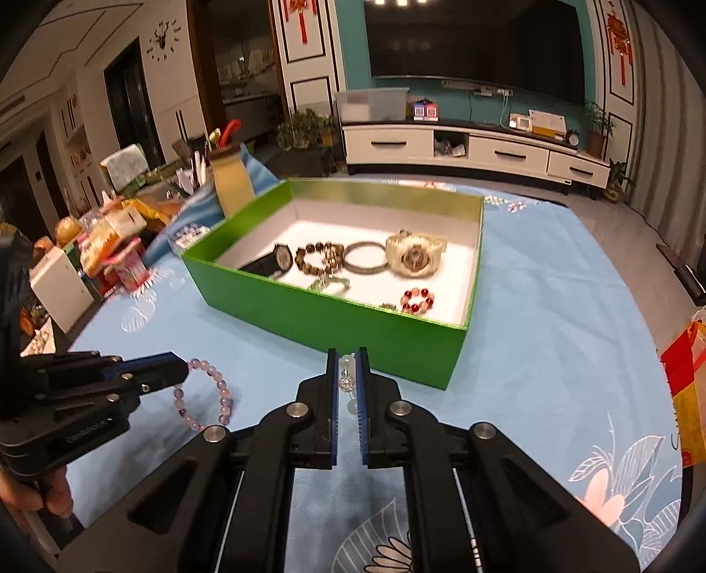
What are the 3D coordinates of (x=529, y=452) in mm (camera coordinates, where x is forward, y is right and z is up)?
(135, 129, -119)

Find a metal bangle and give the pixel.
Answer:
[364,256]

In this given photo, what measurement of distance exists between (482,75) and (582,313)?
197.3 cm

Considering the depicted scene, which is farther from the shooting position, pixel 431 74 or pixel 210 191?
pixel 431 74

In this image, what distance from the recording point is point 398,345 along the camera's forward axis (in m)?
0.18

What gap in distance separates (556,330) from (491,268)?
10.9 centimetres

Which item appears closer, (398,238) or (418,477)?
(418,477)

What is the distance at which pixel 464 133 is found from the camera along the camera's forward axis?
1.48 meters

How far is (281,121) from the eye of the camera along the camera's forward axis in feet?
10.54

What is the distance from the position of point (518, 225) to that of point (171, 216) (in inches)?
26.04

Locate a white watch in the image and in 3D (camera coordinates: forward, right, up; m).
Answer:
[415,254], at (0.275, 0.069, 0.034)

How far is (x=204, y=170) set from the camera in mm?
454

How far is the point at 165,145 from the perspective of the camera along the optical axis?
2.23m

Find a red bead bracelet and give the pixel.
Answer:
(417, 300)

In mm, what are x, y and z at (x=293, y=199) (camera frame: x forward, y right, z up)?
(393, -84, 134)

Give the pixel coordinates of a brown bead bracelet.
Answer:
(320,258)

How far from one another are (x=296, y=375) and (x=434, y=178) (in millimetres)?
1789

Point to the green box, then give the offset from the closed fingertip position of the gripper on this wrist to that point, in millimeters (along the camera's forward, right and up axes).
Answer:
[336,318], offset (56, -10, 15)

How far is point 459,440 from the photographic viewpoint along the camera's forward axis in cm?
6.5

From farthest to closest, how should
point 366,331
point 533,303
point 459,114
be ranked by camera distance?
point 459,114, point 533,303, point 366,331

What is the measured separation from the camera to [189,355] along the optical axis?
238 mm

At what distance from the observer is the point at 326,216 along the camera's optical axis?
390mm

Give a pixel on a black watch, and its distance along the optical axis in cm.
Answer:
(283, 258), 31.3 cm
